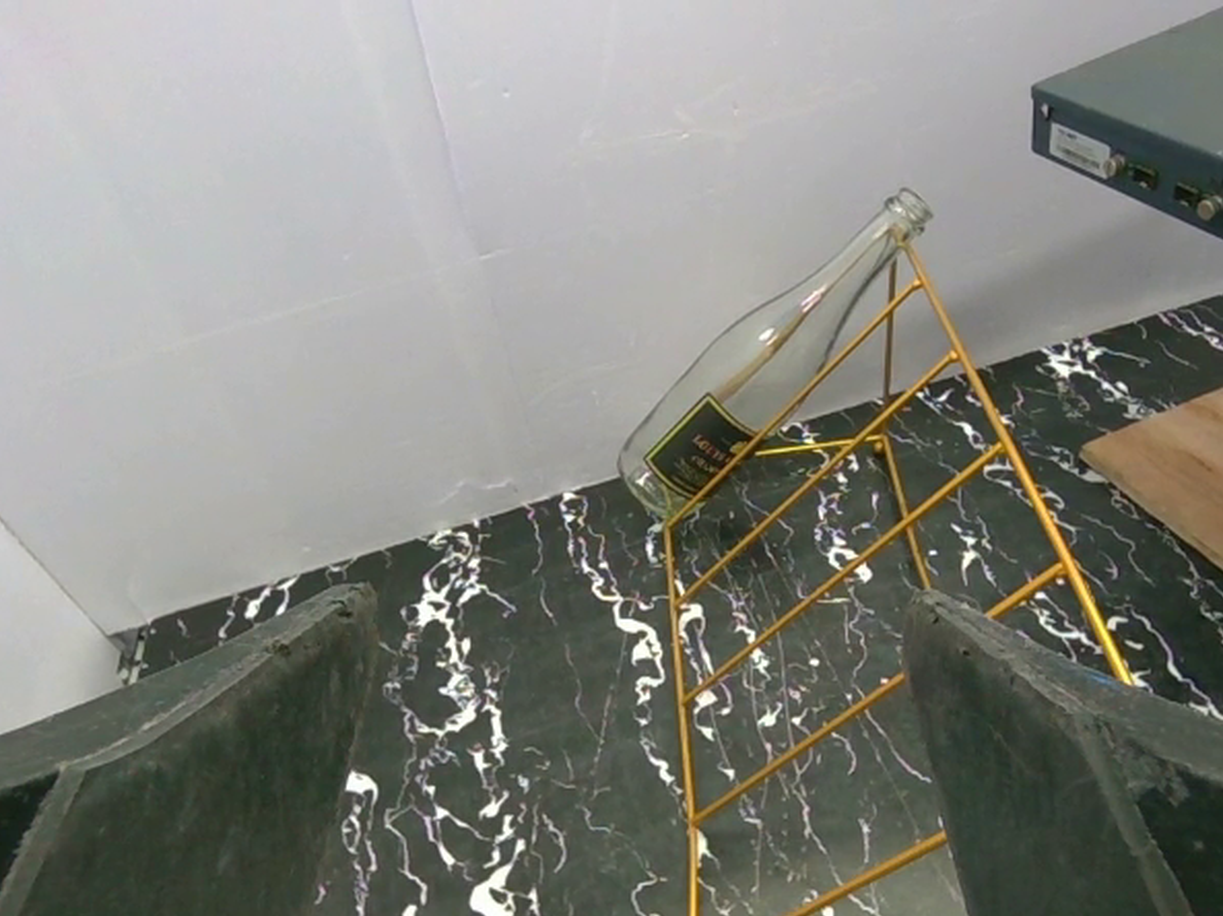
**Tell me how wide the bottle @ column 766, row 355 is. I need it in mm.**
Maybe 67 mm.

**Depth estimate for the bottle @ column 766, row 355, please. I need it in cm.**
The depth is 64.4 cm.

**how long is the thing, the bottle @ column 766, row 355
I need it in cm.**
Probably 29.7 cm.

